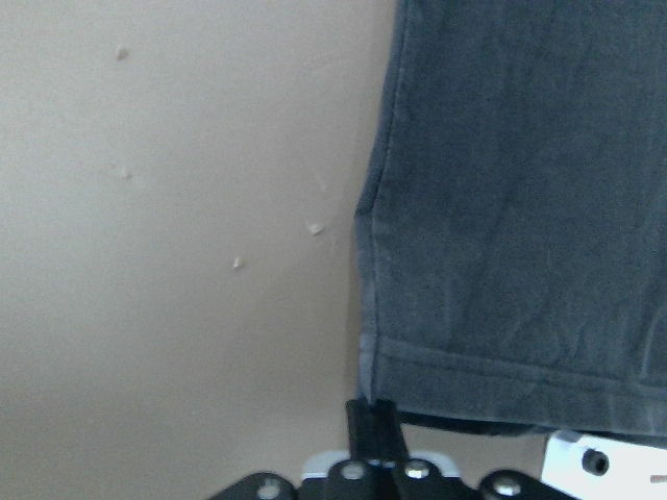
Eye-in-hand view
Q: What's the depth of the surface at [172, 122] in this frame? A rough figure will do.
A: 16 cm
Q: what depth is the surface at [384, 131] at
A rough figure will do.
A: 18 cm
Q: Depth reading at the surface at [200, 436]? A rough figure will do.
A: 17 cm
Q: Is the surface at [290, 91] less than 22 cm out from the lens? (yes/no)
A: Yes
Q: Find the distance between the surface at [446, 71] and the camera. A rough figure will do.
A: 19 cm
